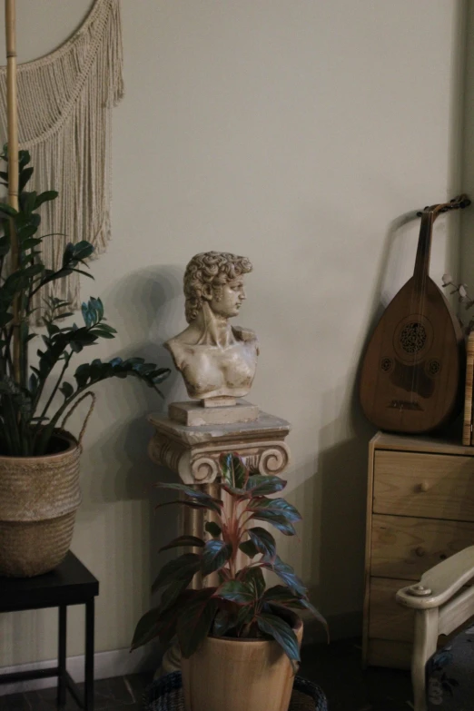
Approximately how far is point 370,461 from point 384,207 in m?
0.90

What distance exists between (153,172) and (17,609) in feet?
4.29

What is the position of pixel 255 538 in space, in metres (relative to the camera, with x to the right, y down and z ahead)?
(0.04, 0.42, 1.94)

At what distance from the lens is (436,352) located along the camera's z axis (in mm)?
2762

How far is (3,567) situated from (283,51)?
5.86ft

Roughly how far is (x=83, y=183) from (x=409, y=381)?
4.06 feet

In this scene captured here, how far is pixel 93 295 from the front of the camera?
250cm

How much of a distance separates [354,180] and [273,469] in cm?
107

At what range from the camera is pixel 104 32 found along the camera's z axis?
2426 mm

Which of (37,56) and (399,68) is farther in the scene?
(399,68)

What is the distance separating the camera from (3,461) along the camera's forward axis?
205 centimetres

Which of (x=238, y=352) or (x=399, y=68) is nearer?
(x=238, y=352)

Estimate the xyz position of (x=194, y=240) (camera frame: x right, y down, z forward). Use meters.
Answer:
(-0.13, -0.36, 2.62)

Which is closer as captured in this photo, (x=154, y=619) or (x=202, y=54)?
(x=154, y=619)

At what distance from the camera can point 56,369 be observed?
2480 mm

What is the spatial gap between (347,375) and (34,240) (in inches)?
51.8

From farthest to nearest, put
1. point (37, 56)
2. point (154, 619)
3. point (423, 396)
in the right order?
point (423, 396) → point (37, 56) → point (154, 619)

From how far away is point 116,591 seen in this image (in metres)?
2.62

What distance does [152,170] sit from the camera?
8.34 feet

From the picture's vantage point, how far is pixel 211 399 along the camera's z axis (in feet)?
7.83

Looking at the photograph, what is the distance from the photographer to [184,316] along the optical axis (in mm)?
2648

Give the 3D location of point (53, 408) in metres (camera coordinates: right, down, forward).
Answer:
(-0.55, 0.16, 2.50)

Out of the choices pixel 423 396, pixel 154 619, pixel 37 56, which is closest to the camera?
pixel 154 619
